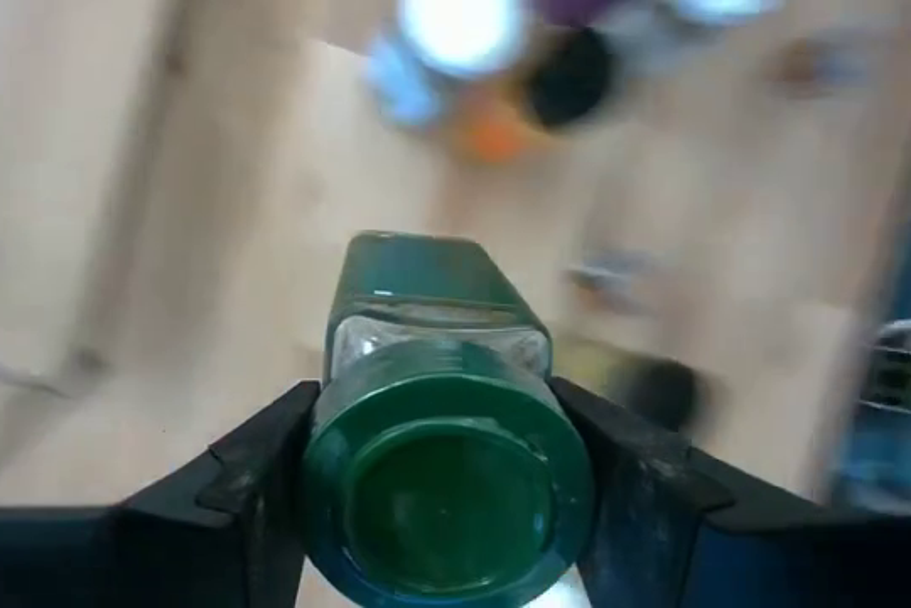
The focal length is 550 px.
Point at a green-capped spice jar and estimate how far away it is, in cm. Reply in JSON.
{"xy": [442, 429], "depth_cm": 7.4}
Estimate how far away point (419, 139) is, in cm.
33.8
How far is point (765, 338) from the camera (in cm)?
39.8
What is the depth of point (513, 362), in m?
0.086
